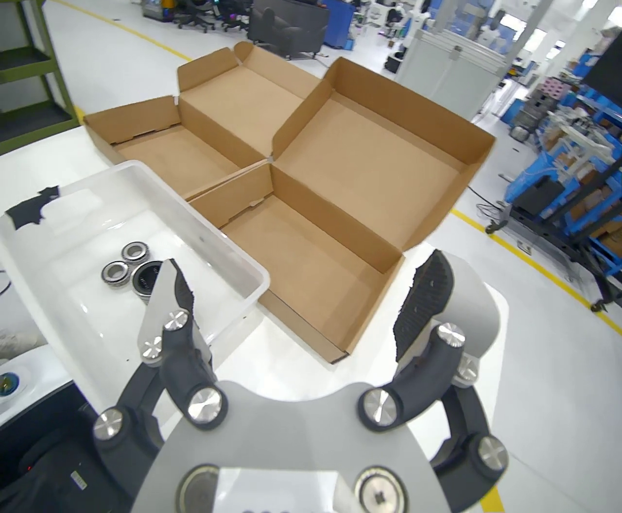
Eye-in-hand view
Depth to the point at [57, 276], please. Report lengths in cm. 31.9
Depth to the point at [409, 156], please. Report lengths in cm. 42.7
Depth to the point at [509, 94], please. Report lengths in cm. 351.8
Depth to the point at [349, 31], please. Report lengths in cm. 397.4
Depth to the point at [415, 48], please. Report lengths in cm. 225.0
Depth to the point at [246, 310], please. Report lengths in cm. 27.4
